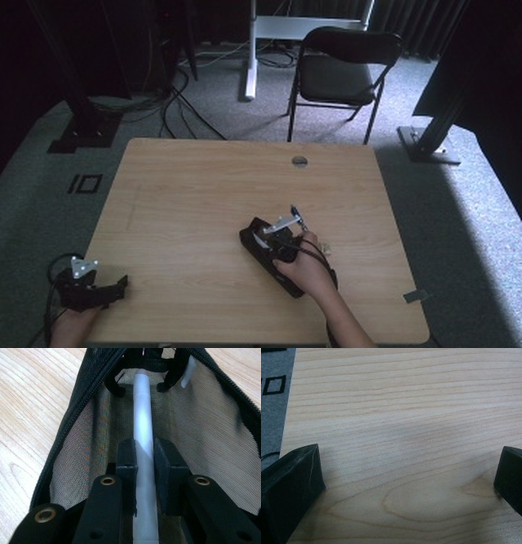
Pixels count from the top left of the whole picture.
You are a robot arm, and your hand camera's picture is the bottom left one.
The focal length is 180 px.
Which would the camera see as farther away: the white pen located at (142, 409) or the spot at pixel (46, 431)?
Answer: The spot at pixel (46, 431) lies farther out.
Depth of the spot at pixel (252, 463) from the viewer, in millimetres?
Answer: I'd estimate 146 millimetres.
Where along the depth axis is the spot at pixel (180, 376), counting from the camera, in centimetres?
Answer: Roughly 14.3 centimetres.
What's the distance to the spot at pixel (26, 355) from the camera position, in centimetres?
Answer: Estimated at 17.1 centimetres.
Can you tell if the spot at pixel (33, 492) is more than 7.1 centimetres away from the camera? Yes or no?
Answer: Yes.
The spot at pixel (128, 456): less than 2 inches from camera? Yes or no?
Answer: No.
